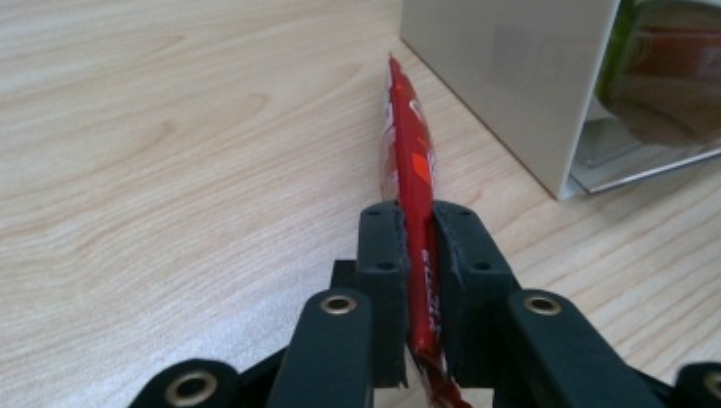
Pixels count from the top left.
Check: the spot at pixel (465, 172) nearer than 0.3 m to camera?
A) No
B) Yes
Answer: B
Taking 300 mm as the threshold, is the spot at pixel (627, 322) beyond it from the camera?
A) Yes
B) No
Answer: B
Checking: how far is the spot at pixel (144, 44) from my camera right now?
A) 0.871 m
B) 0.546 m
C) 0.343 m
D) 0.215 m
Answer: D
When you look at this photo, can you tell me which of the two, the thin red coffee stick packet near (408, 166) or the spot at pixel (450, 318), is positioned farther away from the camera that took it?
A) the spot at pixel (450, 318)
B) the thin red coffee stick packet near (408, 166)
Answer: B
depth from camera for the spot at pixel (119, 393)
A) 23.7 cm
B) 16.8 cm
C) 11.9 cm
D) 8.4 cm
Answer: C
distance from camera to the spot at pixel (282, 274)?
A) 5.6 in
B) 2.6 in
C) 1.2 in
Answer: A
